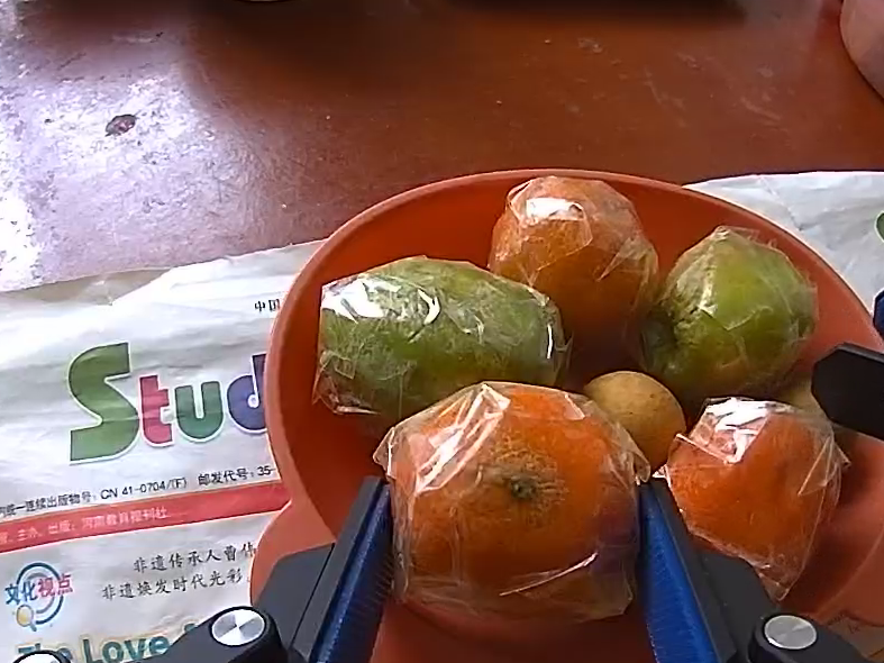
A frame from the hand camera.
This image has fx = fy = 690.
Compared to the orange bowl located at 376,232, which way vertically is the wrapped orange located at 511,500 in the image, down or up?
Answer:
Down.
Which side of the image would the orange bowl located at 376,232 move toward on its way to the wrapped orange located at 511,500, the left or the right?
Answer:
Right.
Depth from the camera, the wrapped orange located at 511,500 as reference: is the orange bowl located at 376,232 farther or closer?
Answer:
Farther.
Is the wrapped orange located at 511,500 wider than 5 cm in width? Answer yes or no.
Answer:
No.
